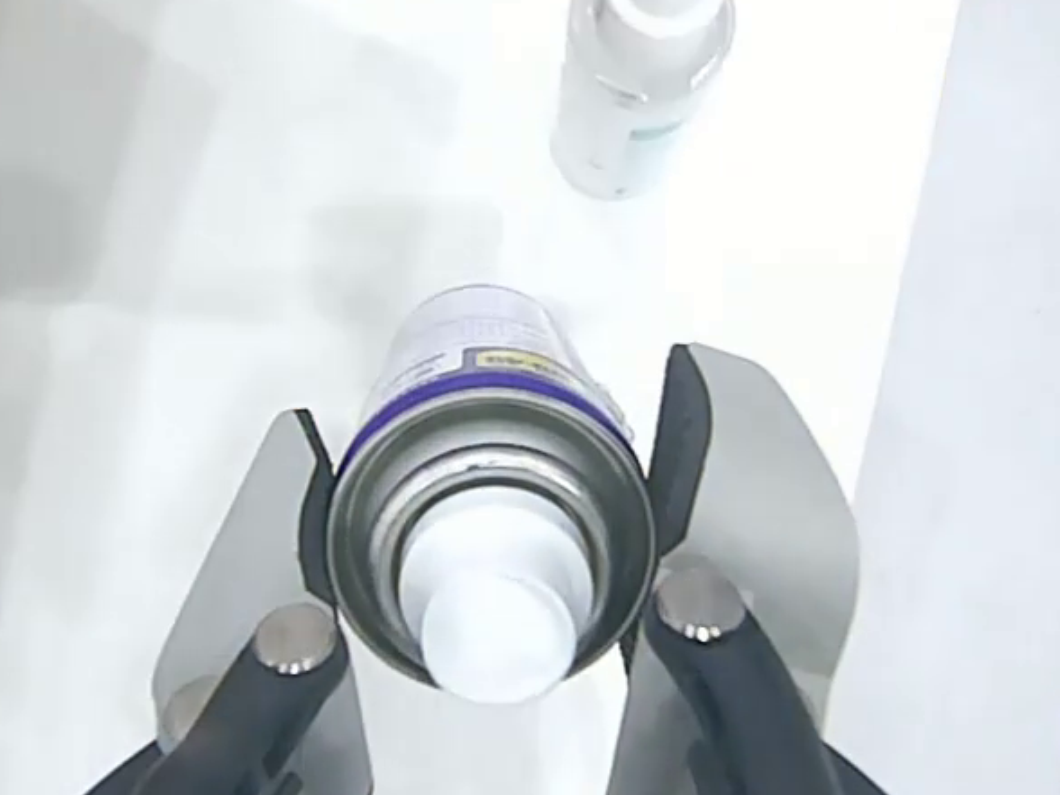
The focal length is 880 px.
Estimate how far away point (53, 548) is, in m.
0.304
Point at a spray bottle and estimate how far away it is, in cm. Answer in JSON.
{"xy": [640, 56], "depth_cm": 18.9}
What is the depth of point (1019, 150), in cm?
89.6
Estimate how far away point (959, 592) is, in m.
0.890
